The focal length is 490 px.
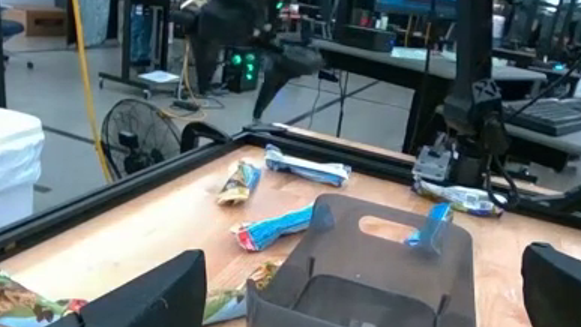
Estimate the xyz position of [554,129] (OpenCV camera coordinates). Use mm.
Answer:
(539, -69, 962)

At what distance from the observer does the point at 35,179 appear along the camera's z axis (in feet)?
5.087

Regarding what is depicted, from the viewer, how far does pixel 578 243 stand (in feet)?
2.070

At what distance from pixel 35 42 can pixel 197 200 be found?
5.355 metres

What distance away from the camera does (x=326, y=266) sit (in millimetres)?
469

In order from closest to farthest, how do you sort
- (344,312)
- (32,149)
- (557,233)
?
(344,312) → (557,233) → (32,149)

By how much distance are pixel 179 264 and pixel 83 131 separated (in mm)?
3364

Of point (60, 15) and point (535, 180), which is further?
point (60, 15)

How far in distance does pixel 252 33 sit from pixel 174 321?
46.9 centimetres

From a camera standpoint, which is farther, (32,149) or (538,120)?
(32,149)

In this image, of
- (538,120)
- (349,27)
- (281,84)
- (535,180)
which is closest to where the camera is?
(281,84)

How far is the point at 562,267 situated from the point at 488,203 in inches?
25.49

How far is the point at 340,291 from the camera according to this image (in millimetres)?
443

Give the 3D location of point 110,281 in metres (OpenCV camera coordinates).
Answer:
(-0.151, 0.099, 0.413)

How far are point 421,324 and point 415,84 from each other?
2.737 ft

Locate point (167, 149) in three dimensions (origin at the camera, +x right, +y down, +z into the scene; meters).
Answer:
(-0.506, -0.057, 2.044)

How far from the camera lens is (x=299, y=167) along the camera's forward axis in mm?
716

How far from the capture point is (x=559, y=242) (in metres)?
0.627

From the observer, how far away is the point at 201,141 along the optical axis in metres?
0.765

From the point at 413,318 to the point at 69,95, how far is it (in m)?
4.004

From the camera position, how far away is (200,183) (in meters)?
0.640

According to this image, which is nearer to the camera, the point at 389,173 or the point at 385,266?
the point at 385,266

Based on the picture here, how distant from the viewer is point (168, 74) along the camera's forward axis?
13.538 ft
